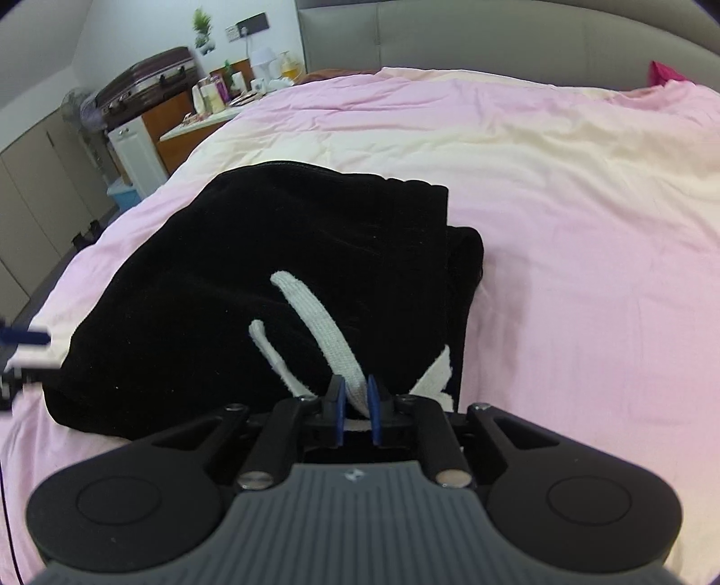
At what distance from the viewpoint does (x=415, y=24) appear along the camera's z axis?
722 mm

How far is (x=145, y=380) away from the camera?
162mm

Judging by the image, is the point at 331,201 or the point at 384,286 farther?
the point at 331,201

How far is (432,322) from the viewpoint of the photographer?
5.65 inches

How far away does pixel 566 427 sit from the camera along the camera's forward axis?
0.523 feet

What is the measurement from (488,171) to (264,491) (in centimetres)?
38.3

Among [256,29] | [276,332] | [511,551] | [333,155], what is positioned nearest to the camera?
[511,551]

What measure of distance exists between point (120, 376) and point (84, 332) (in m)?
0.074

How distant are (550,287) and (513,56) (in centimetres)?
83.8

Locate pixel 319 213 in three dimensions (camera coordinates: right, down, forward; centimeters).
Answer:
(-2.9, -6.5, 23.1)

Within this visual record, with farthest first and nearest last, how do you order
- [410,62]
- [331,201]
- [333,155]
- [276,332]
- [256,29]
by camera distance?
[256,29] → [410,62] → [333,155] → [331,201] → [276,332]

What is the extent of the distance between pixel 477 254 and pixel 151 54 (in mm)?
2083

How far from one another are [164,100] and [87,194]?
1278 mm

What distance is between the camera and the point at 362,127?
51.2cm

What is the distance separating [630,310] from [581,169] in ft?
0.680

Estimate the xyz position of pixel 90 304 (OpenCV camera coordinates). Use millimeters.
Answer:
(-326, 0, 307)

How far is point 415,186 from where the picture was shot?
225 millimetres

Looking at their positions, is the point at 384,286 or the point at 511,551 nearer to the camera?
the point at 511,551

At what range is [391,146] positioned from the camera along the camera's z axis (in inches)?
16.90

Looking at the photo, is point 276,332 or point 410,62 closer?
point 276,332

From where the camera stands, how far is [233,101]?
42.96 inches

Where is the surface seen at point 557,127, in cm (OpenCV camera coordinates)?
(27.0, -24.2, 34.9)

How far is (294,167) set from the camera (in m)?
0.262
